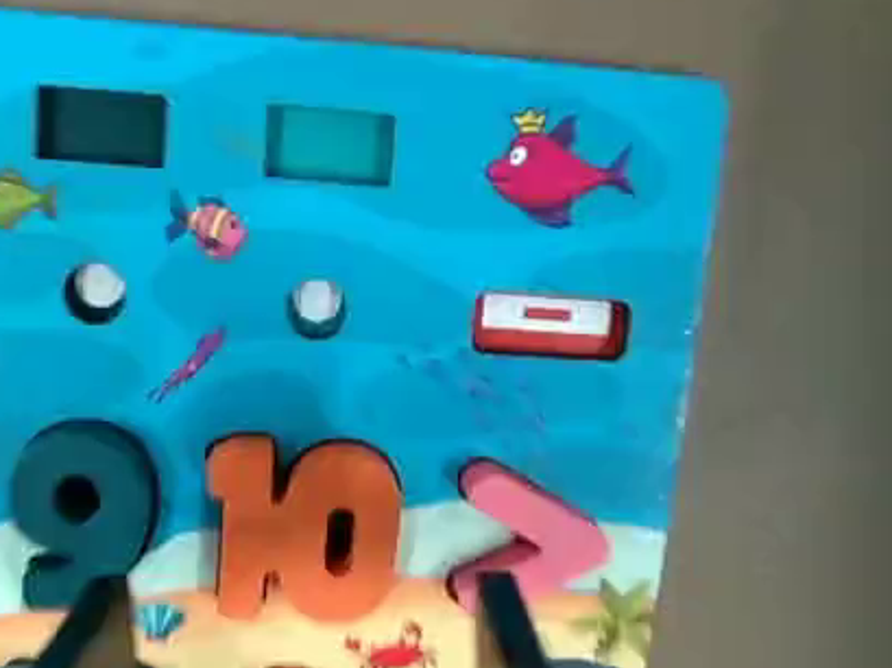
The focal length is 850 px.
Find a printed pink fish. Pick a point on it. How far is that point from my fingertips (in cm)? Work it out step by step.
Where the fingertips would meet: at (309, 599), depth ≈ 15.6 cm
Printed pink fish: at (214, 223), depth ≈ 17.1 cm
Ahead = object depth - fingertip depth = 17.1 - 15.6 = 1.5 cm
Right of the fingertips ≈ -2.0 cm
Down from the fingertips ≈ -7.1 cm
Straight-line distance = sqrt(ahead^2 + right^2 + down^2) = sqrt(1.5^2 + (-2.0)^2 + (-7.1)^2) = 7.5 cm
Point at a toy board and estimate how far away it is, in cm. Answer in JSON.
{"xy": [297, 332], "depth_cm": 17.6}
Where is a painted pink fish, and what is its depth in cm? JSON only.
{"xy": [539, 177], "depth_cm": 17.4}
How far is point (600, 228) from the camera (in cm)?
17.6
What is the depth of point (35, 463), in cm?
16.9
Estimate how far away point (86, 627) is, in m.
0.123
